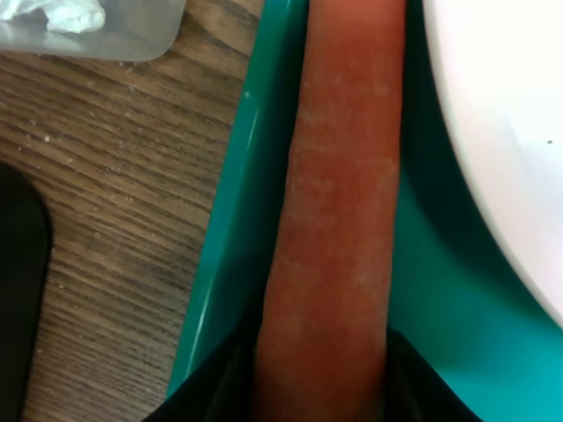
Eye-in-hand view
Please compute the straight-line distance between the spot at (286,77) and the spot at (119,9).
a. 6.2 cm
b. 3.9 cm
b
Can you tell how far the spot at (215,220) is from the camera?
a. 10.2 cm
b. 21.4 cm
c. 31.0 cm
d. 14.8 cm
a
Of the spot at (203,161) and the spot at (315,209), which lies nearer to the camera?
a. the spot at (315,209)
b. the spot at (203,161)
a
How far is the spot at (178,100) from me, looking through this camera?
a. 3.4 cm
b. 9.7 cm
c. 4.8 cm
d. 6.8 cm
b
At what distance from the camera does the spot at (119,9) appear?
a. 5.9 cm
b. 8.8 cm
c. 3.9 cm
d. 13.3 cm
b
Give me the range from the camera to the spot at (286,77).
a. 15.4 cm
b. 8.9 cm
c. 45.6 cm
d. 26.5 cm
b
